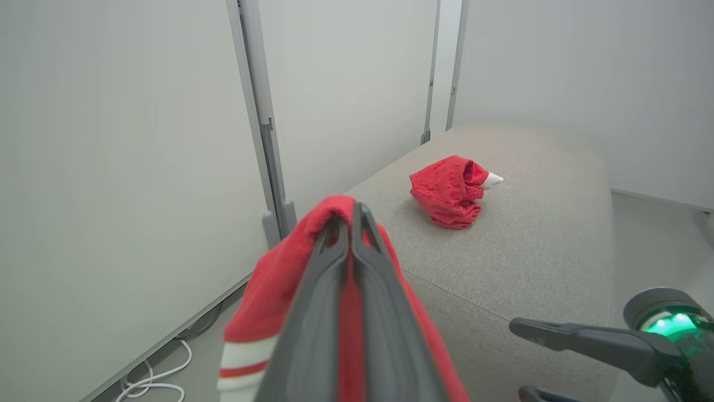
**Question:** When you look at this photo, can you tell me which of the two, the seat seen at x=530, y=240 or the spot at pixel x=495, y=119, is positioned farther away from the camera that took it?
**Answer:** The spot at pixel x=495, y=119.

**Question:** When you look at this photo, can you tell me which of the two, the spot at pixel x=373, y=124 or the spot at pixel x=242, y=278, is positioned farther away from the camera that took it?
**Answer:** The spot at pixel x=373, y=124.

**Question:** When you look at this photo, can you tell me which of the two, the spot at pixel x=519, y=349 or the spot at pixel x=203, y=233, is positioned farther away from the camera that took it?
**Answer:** The spot at pixel x=203, y=233.

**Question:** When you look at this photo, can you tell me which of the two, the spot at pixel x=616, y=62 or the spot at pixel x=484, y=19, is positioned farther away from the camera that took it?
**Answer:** The spot at pixel x=484, y=19.

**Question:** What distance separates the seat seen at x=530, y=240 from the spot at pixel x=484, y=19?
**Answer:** 1161 millimeters.

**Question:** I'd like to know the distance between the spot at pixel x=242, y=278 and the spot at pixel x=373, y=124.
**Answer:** 753 millimeters.

